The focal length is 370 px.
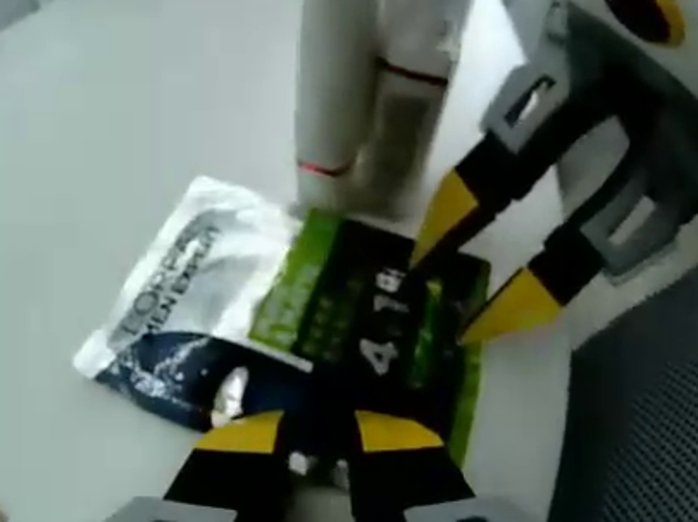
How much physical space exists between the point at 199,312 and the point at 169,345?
19mm

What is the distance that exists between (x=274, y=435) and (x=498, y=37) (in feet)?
1.995

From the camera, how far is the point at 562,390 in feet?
0.469

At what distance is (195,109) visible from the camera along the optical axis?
9.15 inches

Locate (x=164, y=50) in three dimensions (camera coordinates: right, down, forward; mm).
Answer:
(-186, -222, 300)

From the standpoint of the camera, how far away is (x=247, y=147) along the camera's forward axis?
8.27 inches

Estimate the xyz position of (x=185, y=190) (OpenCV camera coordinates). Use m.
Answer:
(-0.089, -0.039, 0.183)

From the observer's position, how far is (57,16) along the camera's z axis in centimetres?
45.8

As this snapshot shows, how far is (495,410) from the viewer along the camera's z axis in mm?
135

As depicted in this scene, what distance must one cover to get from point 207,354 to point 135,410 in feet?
0.124

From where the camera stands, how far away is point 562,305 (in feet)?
0.367

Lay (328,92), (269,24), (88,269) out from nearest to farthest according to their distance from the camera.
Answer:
1. (328,92)
2. (88,269)
3. (269,24)

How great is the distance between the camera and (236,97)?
0.246 meters

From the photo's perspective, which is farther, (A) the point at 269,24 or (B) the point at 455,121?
(A) the point at 269,24

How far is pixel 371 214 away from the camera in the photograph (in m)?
0.183

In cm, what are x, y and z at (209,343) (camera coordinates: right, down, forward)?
(-5.4, 3.2, 13.3)

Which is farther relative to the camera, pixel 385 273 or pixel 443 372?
pixel 385 273

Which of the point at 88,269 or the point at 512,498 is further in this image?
the point at 88,269

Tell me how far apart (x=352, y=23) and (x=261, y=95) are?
170 mm

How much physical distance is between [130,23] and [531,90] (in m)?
0.532

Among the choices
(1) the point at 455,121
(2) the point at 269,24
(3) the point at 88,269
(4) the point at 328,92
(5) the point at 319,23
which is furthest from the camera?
(2) the point at 269,24

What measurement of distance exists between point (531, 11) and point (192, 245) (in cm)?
195.3

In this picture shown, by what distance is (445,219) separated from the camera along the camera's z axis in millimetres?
144
